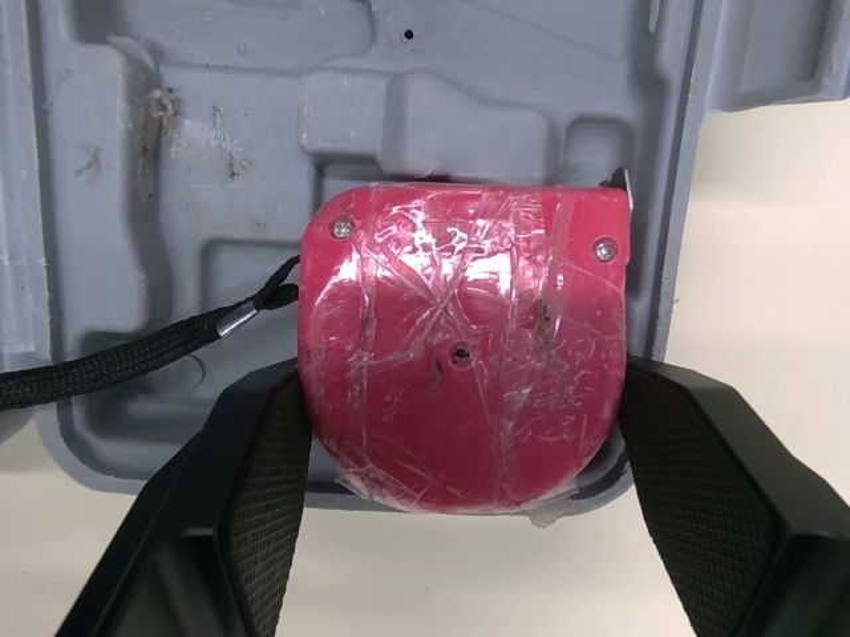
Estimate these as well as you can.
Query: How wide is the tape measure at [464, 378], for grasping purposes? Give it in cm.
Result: The tape measure at [464, 378]: about 5.6 cm.
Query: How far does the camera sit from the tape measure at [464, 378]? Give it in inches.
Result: 3.4 in from the camera.
